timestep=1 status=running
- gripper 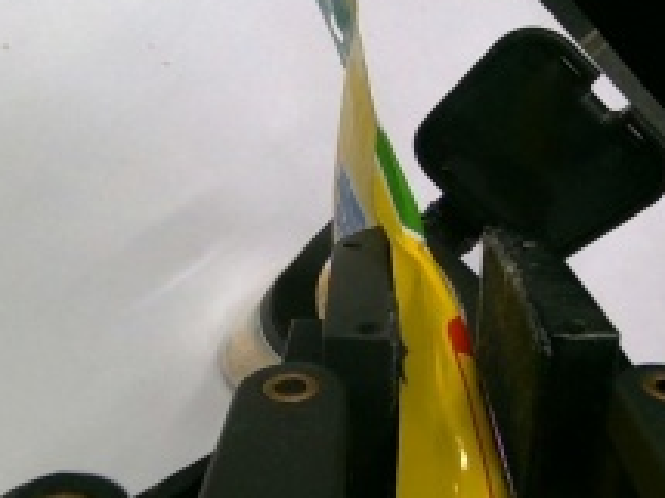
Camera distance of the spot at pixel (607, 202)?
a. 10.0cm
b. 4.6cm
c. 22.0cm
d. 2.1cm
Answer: c. 22.0cm
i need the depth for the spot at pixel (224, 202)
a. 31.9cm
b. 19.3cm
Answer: a. 31.9cm
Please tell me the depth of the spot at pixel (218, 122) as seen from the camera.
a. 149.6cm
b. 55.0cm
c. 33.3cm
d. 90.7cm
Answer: c. 33.3cm
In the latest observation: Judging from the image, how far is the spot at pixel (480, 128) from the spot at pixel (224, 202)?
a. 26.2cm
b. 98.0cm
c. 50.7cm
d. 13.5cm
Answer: d. 13.5cm
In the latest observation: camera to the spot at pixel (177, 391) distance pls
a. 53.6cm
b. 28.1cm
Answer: b. 28.1cm
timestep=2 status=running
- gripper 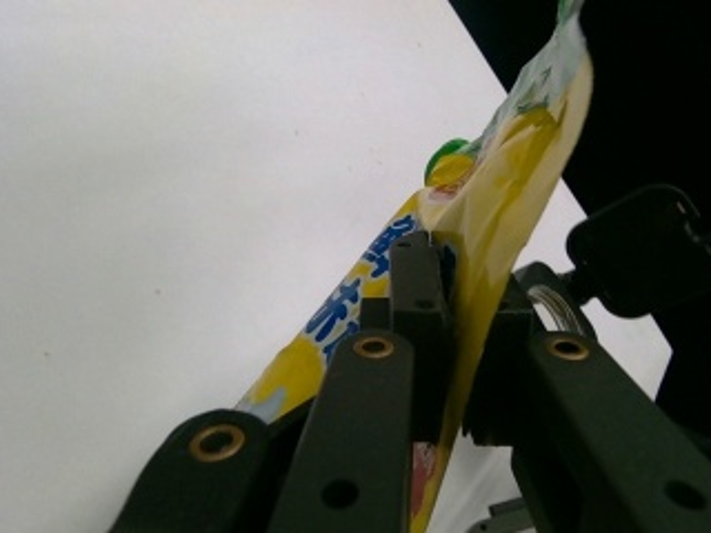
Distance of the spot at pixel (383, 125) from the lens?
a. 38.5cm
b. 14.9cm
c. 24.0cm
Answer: a. 38.5cm
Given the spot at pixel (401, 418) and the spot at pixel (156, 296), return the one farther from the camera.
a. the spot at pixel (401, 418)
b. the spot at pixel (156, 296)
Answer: b. the spot at pixel (156, 296)
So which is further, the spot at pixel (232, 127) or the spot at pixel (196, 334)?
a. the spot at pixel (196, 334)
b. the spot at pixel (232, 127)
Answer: b. the spot at pixel (232, 127)
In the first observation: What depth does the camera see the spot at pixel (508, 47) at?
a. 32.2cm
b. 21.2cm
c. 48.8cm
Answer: b. 21.2cm
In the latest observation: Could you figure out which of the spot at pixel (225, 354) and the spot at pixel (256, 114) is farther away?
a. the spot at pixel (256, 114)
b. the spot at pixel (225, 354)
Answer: a. the spot at pixel (256, 114)
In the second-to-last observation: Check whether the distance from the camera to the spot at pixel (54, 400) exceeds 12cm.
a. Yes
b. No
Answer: a. Yes
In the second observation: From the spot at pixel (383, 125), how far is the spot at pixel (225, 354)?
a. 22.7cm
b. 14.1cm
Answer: a. 22.7cm
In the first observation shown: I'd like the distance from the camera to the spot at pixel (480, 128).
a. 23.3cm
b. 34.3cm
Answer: a. 23.3cm
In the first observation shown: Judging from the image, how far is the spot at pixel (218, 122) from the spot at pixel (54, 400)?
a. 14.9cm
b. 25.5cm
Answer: a. 14.9cm
